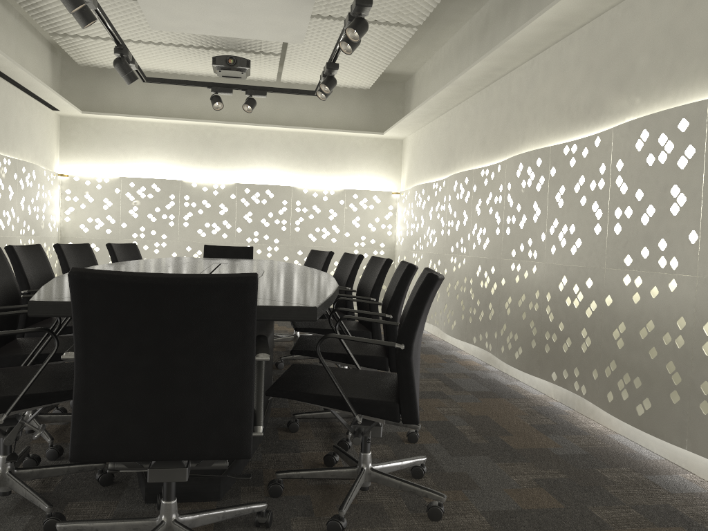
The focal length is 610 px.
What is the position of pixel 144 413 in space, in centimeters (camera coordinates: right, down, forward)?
(-48, 34, 141)

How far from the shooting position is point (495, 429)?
2.82m

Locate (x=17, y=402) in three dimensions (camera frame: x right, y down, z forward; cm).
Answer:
(-91, 37, 166)

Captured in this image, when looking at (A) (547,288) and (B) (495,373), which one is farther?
(B) (495,373)

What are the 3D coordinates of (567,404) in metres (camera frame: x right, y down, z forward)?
(1.14, 0.75, 3.28)

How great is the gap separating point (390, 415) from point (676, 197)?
1.48 metres

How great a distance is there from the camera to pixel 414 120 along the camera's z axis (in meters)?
5.93

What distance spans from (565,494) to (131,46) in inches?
202

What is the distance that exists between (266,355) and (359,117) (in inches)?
227

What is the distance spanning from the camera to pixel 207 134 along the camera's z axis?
22.0 ft

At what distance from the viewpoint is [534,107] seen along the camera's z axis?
3780 millimetres

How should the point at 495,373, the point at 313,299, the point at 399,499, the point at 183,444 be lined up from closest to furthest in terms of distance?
the point at 183,444 → the point at 313,299 → the point at 399,499 → the point at 495,373

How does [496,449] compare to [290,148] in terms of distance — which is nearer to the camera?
[496,449]

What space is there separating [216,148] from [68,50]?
1695 mm

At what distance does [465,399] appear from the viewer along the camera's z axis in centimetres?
332

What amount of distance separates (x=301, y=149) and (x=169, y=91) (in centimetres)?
154

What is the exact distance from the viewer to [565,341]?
319 cm

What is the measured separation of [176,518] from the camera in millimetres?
1588

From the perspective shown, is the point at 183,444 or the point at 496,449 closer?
the point at 183,444

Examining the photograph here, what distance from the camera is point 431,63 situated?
6.04 metres

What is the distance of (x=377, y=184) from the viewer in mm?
7033

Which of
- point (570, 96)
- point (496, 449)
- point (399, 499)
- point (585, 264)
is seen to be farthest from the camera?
point (570, 96)

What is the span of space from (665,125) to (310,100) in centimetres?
491
